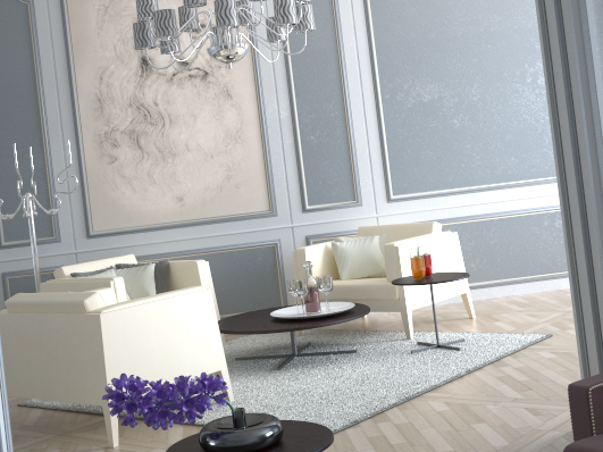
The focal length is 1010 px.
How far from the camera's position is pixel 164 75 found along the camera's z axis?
675cm

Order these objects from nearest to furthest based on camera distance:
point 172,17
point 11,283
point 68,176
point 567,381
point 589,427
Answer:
point 589,427, point 567,381, point 172,17, point 68,176, point 11,283

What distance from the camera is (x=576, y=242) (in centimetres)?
353

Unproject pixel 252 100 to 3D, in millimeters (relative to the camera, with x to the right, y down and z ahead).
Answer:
(-333, -857, 6821)

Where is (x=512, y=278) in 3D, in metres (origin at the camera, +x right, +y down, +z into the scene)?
(1.46, 0.36, 7.05)

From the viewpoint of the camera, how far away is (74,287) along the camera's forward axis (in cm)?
584

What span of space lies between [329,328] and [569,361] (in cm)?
203

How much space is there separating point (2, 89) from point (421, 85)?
2851mm

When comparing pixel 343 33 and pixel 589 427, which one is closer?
pixel 589 427

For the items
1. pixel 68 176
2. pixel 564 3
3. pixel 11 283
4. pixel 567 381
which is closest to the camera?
pixel 564 3

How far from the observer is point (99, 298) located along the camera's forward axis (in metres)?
4.30

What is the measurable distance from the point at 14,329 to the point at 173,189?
238 cm

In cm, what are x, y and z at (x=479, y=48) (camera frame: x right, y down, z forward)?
(124, -123, 696)

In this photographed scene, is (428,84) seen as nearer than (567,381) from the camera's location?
No

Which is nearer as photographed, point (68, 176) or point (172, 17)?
point (172, 17)

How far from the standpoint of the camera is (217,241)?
6.84 meters

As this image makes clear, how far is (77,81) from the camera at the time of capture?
6.70 m

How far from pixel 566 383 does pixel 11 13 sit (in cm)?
434

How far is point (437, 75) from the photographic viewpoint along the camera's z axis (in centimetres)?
694

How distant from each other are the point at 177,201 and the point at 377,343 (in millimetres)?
1836

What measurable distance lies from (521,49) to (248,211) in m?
2.21

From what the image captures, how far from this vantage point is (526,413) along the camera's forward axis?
3.98 metres

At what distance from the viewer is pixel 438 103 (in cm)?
695
